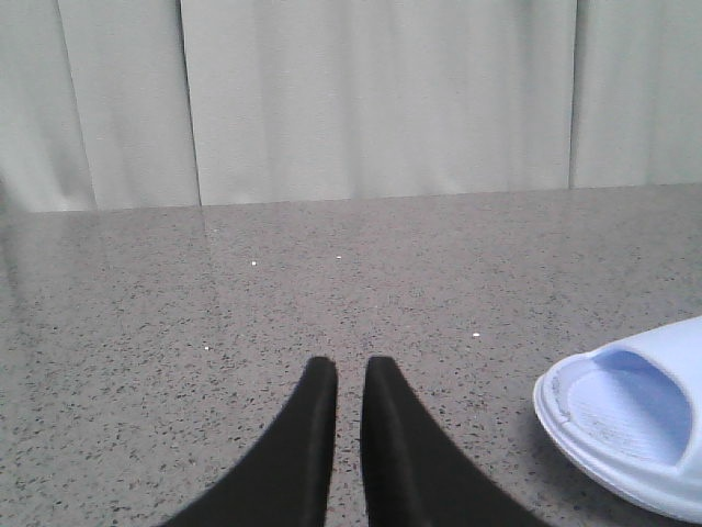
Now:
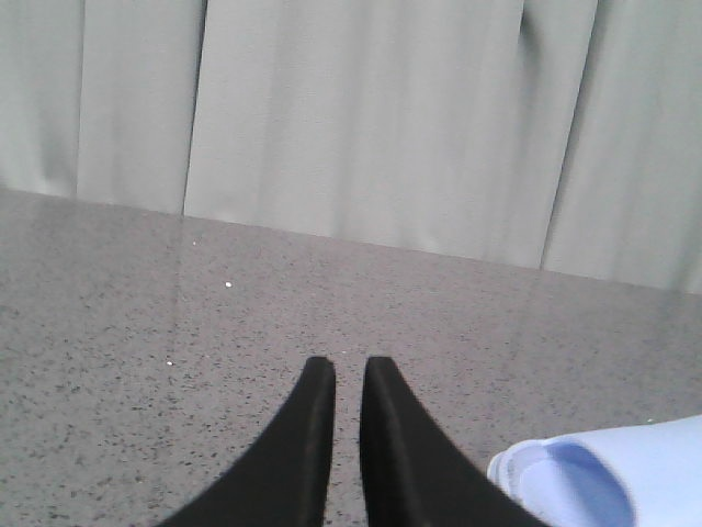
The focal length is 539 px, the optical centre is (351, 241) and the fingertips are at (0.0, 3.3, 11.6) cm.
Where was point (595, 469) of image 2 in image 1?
[648, 372]
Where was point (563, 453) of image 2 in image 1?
[611, 362]
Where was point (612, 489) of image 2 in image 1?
[669, 388]
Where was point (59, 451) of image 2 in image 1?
[113, 449]
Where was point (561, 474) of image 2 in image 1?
[613, 383]
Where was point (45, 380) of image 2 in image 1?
[90, 385]
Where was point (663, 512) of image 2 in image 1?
out of view
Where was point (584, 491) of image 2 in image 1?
[640, 395]
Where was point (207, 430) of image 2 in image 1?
[252, 404]
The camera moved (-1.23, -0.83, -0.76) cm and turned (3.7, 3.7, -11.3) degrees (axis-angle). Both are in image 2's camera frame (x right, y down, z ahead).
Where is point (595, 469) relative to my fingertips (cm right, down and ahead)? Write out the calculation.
Match in image 1: (648, 372)
Lens distortion: small
Corrected for the turn = (648, 372) rotated by (-3.7, -3.7, 11.3) degrees = (576, 457)
Shift in x = 576 - 595 = -19 px
Pixels from centre = 576 - 351 = 225 px
Depth = (focal length * move right - pixels from centre * move ahead) / shift = (539 * (-1.23) - 225 * (-0.76)) / (-19) = (-662.97 - (-171)) / (-19) = -491.97 / (-19) = 25.9 cm
Right of the camera ~ 11.6 cm
Down from the camera ~ 10.8 cm
Offset = (right, down, depth) - fingertips = (11.6, 10.8, 25.9) - (0.0, 3.3, 11.6) = (11.6, 7.5, 14.3) cm
Is that point where the fingertips would close? no
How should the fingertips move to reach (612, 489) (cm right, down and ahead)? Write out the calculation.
Match in image 1: (669, 388)
Lens distortion: small
Corrected for the turn = (669, 388) rotated by (-3.7, -3.7, 11.3) degrees = (593, 476)
Shift in x = 593 - 612 = -19 px
Pixels from centre = 593 - 351 = 242 px
Depth = (focal length * move right - pixels from centre * move ahead) / shift = (539 * (-1.23) - 242 * (-0.76)) / (-19) = (-662.97 - (-183.92)) / (-19) = -479.05 / (-19) = 25.2 cm
Right of the camera ~ 12.0 cm
Down from the camera ~ 11.4 cm
Offset = (right, down, depth) - fingertips = (12.0, 11.4, 25.2) - (0.0, 3.3, 11.6) = (12.0, 8.1, 13.6) cm
Is that point where the fingertips would close? no
